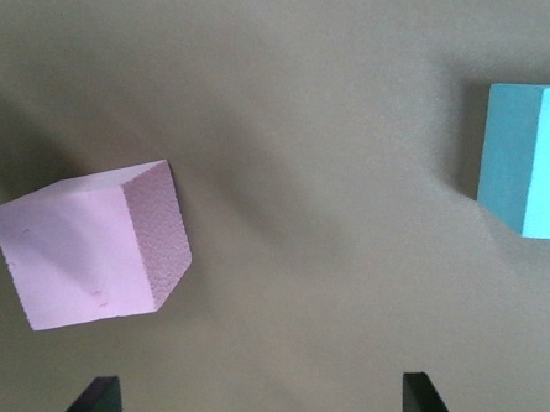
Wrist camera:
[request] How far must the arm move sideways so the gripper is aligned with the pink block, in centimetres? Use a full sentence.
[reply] The left-right offset of the pink block with respect to the end effector is 7 centimeters to the left.
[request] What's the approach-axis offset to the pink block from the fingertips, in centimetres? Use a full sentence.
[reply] Along the tool axis, the pink block sits beyond the tool tip by 4 centimeters.
